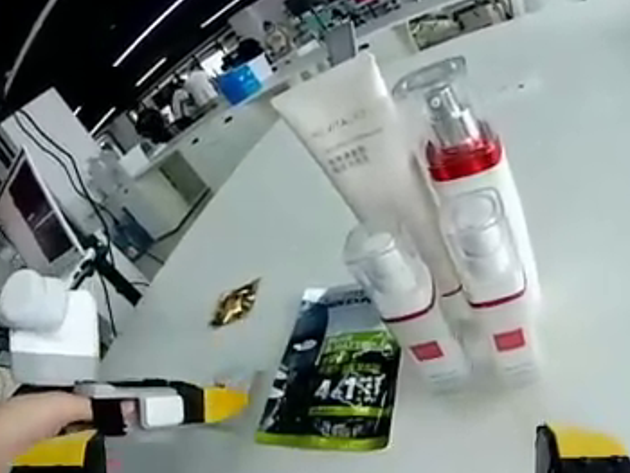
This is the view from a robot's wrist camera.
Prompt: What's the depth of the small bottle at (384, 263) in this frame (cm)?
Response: around 16 cm

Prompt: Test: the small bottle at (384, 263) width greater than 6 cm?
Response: no

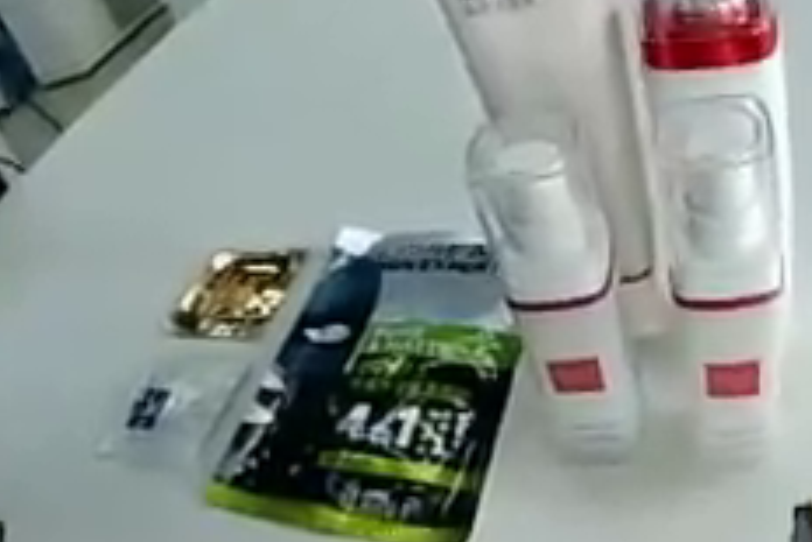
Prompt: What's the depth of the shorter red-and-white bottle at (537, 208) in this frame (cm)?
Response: around 17 cm

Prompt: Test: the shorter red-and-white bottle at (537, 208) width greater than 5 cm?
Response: no

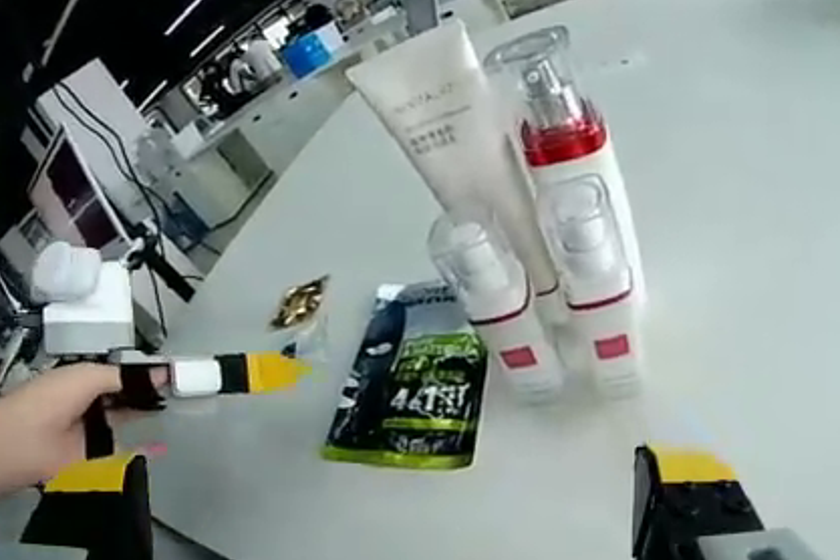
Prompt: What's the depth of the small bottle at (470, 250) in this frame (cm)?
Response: around 16 cm

